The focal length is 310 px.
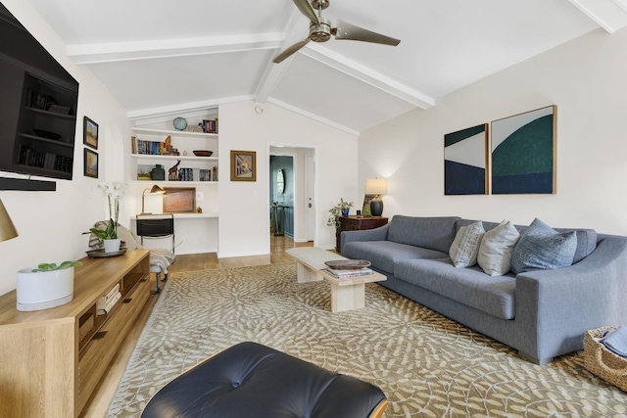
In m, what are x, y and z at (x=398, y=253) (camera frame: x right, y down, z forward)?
(0.89, 0.46, 3.23)

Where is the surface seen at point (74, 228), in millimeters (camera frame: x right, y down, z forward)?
(-2071, 170, 2656)

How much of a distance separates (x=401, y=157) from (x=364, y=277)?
2.72 meters

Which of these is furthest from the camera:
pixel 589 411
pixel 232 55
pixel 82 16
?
pixel 232 55

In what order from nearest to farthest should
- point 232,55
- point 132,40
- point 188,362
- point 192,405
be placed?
point 192,405 → point 188,362 → point 132,40 → point 232,55

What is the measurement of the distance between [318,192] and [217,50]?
3.17 meters

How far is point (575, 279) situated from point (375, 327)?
4.33ft

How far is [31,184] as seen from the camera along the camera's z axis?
1.93m

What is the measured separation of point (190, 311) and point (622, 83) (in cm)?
388

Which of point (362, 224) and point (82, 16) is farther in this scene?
point (362, 224)

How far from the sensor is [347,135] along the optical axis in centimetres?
603

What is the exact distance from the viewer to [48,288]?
4.61 ft

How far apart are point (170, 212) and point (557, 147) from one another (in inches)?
208

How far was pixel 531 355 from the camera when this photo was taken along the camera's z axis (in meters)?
1.85

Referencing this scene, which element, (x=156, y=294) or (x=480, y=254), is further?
(x=156, y=294)

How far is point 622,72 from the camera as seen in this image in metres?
2.27

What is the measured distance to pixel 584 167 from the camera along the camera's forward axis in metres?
2.50

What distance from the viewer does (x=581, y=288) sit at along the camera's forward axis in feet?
6.17

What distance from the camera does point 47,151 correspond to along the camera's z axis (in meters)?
2.04

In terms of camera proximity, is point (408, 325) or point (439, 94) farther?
point (439, 94)

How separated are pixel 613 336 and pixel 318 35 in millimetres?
2762

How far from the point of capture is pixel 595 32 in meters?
2.41

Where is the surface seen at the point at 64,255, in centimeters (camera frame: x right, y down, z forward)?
(-200, 38, 246)
